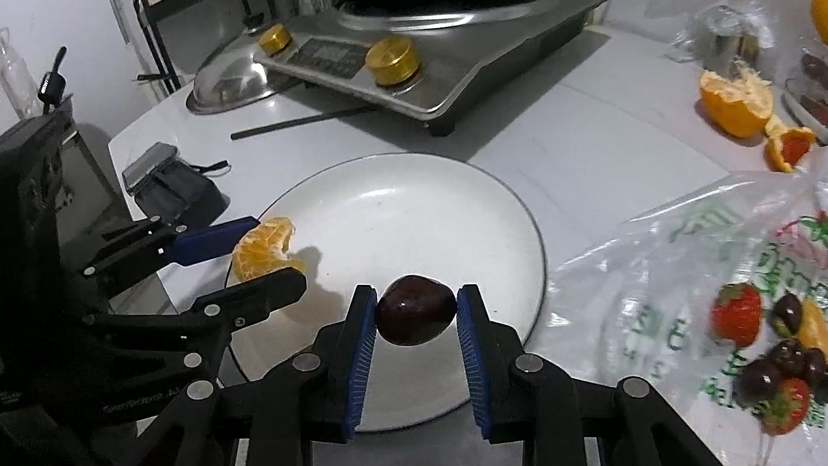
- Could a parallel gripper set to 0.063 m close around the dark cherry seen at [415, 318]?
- yes
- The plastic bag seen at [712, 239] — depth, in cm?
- roughly 15.2 cm
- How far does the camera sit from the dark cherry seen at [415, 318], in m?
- roughly 0.115 m
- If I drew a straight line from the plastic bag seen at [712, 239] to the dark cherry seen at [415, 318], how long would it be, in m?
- roughly 0.173 m
